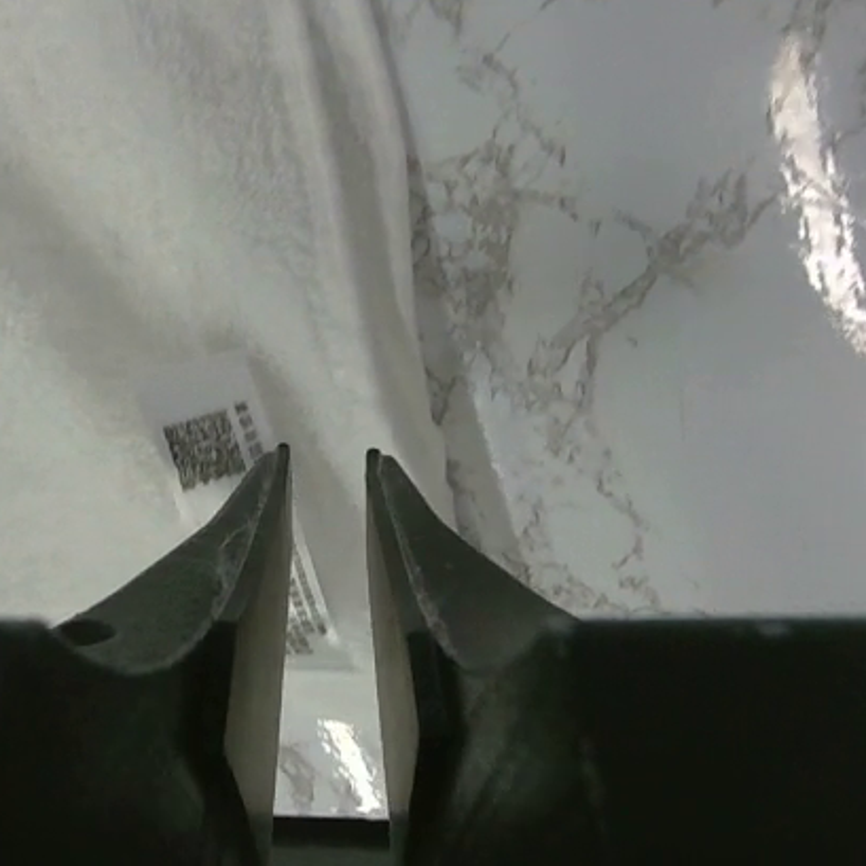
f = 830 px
Which of the small white tag or the towel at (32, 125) is nearest the gripper's fingertips?
Answer:
small white tag
